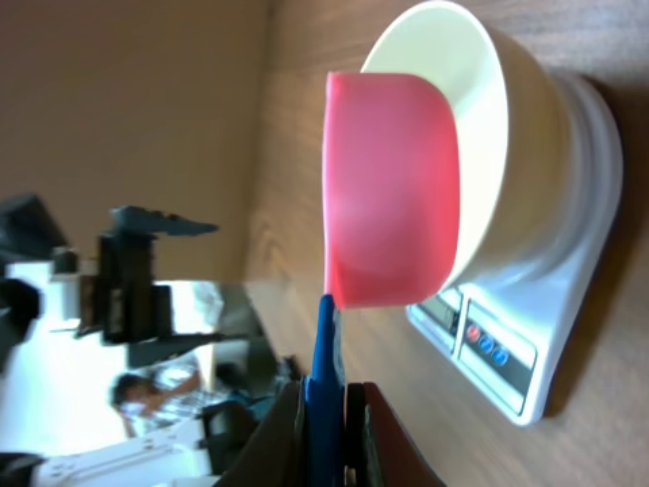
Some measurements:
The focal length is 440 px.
nearer the camera, the point at column 568, row 60 or the point at column 57, row 410: The point at column 568, row 60
the point at column 235, row 194 depth from viewpoint: 40.3 in
deeper object, the point at column 436, row 418 vs the point at column 425, row 30: The point at column 436, row 418
distance camera to the point at column 414, row 286: 4.5 in
the point at column 333, row 69 depth: 23.5 in
the point at column 425, row 30 → the point at column 414, row 286 length: 7.7 in
